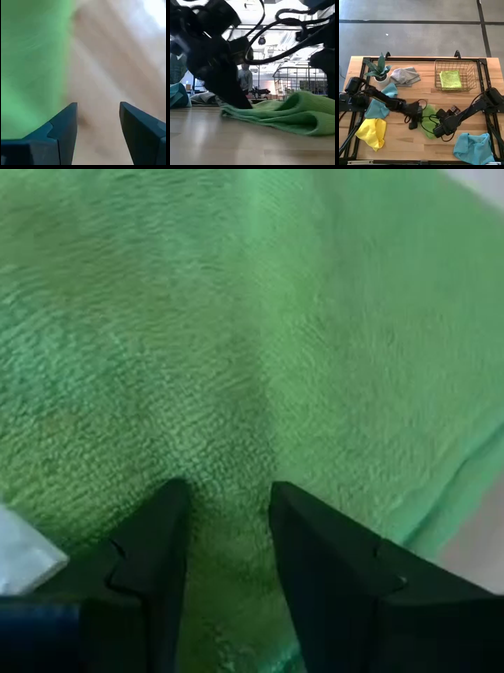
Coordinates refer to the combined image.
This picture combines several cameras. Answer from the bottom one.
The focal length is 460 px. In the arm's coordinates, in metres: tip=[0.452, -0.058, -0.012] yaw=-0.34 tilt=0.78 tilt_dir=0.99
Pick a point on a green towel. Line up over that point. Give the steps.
Green towel: at (205, 350)
Spot straight below the gripper: (235, 504)
Offset right in the image ≈ -0.007 m
Offset up in the image ≈ 0.042 m
Image right, in the arm's axes = (cos(yaw), sin(yaw)) = (cos(-0.34), sin(-0.34)) = (0.943, -0.333)
Image up, in the arm's axes = (-sin(yaw), cos(yaw)) = (0.333, 0.943)
Move = offset right × image right + offset up × image up = -0.007 × (0.943, -0.333) + 0.042 × (0.333, 0.943) = (0.007, 0.042) m
Target = tip + move = (0.452, -0.058) + (0.007, 0.042) = (0.459, -0.016) m
Distance to move = √(0.007² + 0.042²) = 0.043 m
Lined up before moving (within 0.02 m)? 0.043 ≥ 0.02, so no
